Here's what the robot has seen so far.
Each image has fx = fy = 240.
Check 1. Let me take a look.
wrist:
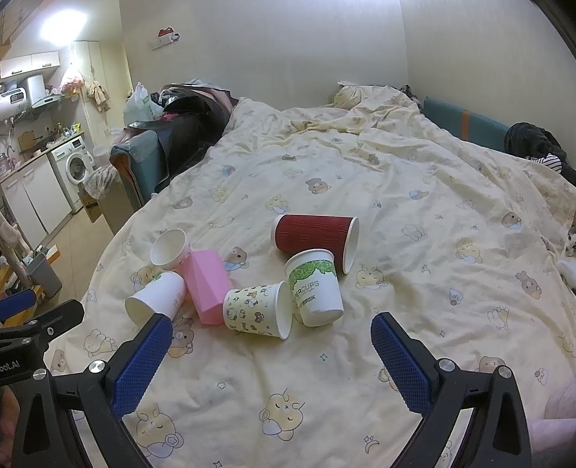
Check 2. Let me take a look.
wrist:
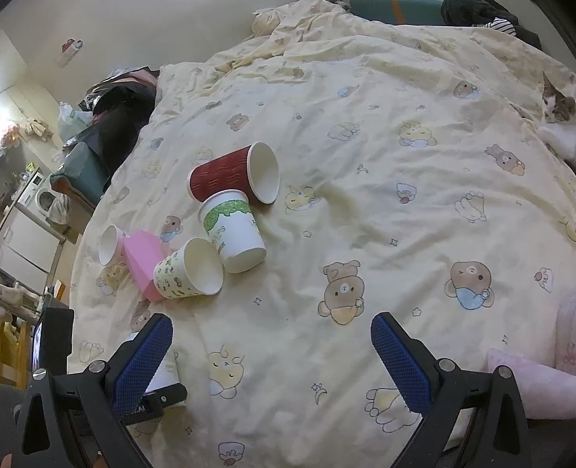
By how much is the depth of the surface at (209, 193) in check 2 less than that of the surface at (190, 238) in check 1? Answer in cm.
11.9cm.
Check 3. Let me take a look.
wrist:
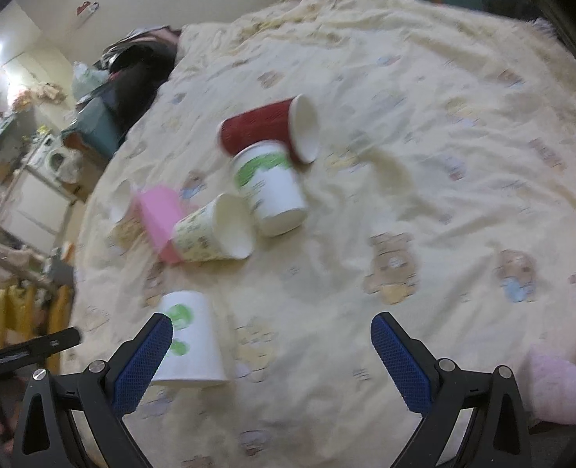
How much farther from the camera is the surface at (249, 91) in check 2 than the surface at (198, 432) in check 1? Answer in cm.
44.0cm.
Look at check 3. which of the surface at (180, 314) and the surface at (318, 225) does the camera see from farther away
The surface at (318, 225).
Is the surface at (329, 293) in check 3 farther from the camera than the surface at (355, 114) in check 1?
No.
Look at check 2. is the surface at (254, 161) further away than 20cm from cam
Yes.
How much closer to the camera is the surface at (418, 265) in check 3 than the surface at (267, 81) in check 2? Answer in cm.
45.3cm.
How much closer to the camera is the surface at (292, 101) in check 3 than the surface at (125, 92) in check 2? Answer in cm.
59.5cm.
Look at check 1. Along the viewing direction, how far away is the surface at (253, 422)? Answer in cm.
18.7cm.
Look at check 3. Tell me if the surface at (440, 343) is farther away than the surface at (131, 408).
Yes.
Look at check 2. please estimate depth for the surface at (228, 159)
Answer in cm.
30.9cm.
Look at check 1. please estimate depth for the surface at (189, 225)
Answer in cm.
47.5cm.
